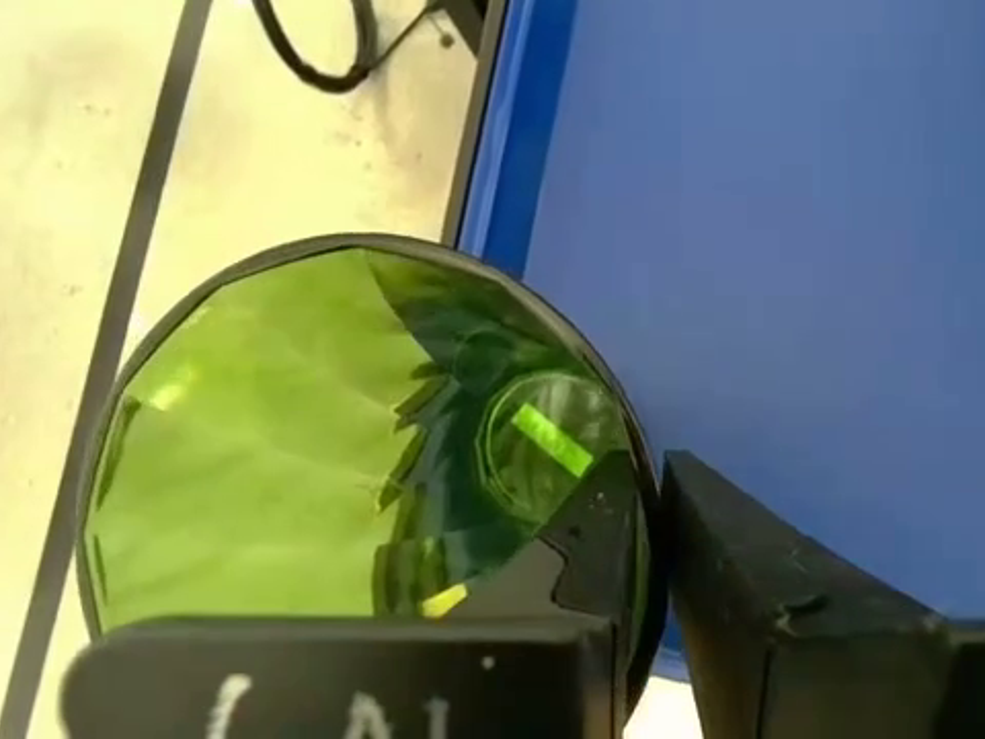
From the fingertips, the distance to the cup at pixel (368, 440) comes to 60 millimetres.
